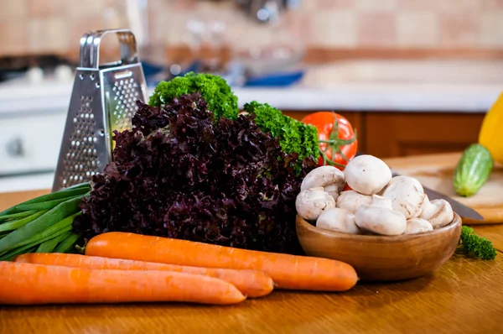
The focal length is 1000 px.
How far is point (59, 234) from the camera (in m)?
0.877
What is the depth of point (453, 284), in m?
0.825
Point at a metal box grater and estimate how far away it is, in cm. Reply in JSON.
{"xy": [99, 106], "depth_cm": 100.0}
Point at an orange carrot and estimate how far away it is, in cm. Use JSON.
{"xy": [226, 259], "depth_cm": 83.2}
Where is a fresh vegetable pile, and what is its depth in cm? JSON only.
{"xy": [198, 180], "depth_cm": 85.6}
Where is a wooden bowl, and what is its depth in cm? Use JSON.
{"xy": [383, 250], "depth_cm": 79.2}
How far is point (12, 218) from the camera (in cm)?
87.8
